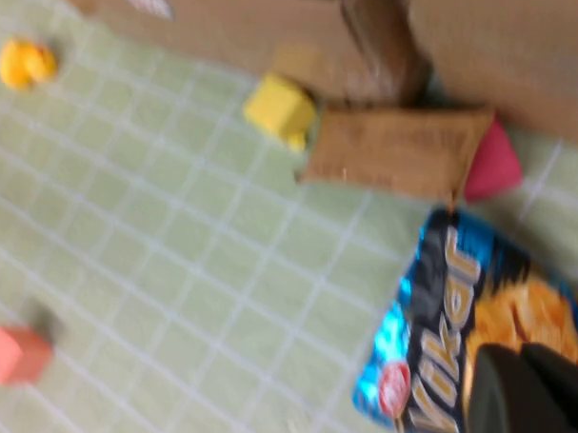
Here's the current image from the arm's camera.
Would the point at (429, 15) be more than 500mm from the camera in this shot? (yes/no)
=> no
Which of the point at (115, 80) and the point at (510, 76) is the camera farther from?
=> point at (115, 80)
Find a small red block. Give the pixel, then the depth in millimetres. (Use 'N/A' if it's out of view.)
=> (491, 173), 372mm
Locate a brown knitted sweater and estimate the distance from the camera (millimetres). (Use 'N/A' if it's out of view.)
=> N/A
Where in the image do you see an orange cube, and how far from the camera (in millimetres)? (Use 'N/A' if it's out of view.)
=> (15, 353), 473mm
